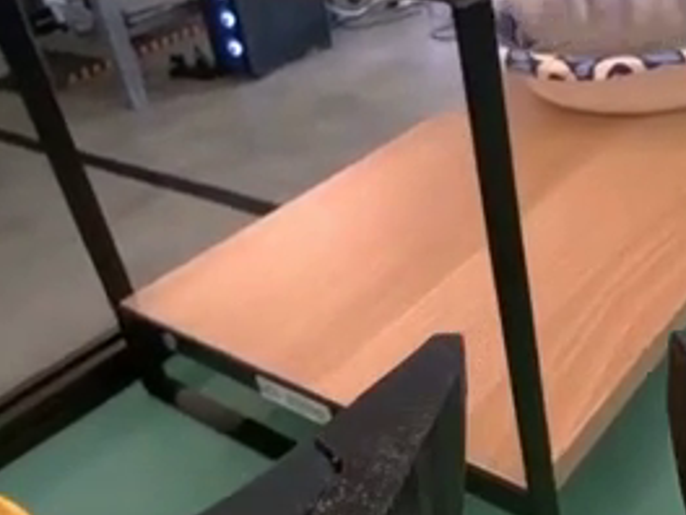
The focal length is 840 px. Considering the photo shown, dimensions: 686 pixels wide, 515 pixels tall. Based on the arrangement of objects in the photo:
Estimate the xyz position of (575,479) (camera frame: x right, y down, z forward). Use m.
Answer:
(0.083, 0.080, 0.295)

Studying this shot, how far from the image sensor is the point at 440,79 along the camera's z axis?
305.7 cm

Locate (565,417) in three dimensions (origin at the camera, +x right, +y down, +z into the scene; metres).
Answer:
(0.068, 0.049, 0.253)

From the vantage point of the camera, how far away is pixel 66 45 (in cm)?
357.0

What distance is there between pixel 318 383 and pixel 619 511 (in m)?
0.111

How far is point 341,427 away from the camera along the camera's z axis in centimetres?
7.9

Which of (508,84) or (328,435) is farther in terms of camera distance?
(508,84)

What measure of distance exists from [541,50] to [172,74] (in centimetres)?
341.1

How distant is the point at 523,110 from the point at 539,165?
75 millimetres

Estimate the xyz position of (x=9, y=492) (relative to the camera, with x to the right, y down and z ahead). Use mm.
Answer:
(-125, 90, 351)

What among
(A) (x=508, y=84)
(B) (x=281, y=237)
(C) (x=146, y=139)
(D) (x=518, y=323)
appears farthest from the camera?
(C) (x=146, y=139)

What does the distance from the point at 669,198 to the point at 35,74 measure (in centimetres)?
25.5

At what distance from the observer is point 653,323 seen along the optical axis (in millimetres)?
280

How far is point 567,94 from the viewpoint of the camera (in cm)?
42.9

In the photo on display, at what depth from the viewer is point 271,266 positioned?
14.56 inches

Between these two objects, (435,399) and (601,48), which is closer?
(435,399)

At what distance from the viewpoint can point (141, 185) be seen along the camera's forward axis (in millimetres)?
2741

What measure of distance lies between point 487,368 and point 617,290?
62 mm

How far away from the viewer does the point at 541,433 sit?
0.746ft

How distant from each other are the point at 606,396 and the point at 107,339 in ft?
0.720

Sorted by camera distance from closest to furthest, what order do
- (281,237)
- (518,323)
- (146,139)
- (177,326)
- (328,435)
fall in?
(328,435)
(518,323)
(177,326)
(281,237)
(146,139)

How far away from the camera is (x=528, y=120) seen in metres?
0.451

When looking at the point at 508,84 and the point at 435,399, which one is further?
the point at 508,84
